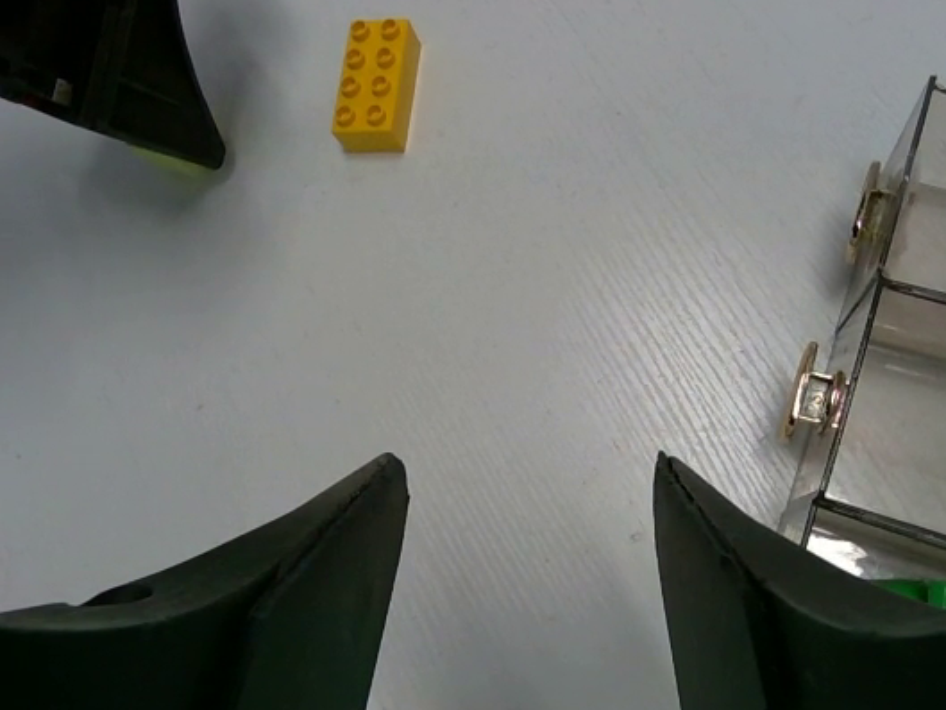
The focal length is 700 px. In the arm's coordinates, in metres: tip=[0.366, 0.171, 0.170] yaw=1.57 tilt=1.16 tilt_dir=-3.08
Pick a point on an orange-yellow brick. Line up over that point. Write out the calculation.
Orange-yellow brick: at (381, 58)
Spot straight below the gripper: (594, 529)
Offset right in the picture ≈ -0.101 m
Offset up in the picture ≈ 0.228 m
Picture right, in the arm's axes = (cos(yaw), sin(yaw)) = (cos(1.57), sin(1.57)) = (0.001, 1.000)
Picture up, in the arm's axes = (-sin(yaw), cos(yaw)) = (-1.000, 0.001)
Move = offset right * picture right + offset up * picture up = -0.101 * (0.001, 1.000) + 0.228 * (-1.000, 0.001) = (-0.228, -0.101) m
Target = tip + move = (0.366, 0.171) + (-0.228, -0.101) = (0.138, 0.070) m
Distance to move = sqrt((-0.228)^2 + (-0.101)^2) = 0.249 m
Lined up before moving (within 0.02 m)? 0.249 >= 0.02, so no
